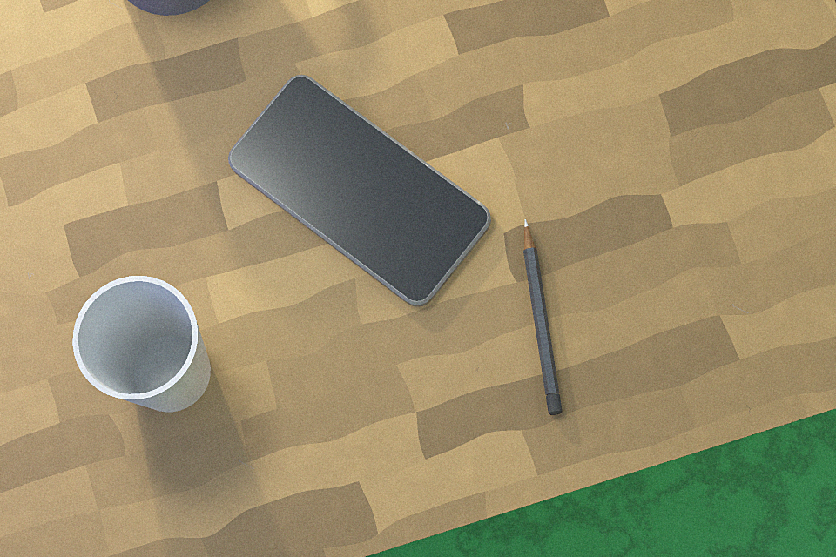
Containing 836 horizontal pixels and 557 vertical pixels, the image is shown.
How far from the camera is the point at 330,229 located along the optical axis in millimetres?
1159

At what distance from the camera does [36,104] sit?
1.20 metres

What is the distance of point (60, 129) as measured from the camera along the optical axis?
119.6 centimetres

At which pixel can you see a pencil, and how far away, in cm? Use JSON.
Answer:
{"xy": [542, 324], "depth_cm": 113.7}

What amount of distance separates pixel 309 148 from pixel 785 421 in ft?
1.06

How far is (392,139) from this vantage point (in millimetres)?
1170

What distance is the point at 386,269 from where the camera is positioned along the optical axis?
1151 millimetres

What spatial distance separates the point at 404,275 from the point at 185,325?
13.2cm

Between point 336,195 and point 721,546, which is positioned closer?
point 336,195

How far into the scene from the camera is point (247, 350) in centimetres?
115.4

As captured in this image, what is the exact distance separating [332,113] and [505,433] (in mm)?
219

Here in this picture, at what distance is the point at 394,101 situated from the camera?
3.885 feet

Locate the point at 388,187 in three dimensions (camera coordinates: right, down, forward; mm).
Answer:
(-17, -54, 1163)

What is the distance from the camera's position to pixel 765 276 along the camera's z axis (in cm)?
114.1

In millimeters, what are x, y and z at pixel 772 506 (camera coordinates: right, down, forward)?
(325, 209, 1792)

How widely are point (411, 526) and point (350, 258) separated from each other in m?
0.16

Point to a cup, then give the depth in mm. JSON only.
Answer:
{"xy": [142, 345], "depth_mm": 1151}

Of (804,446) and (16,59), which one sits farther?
(804,446)

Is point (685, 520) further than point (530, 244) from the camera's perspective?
Yes
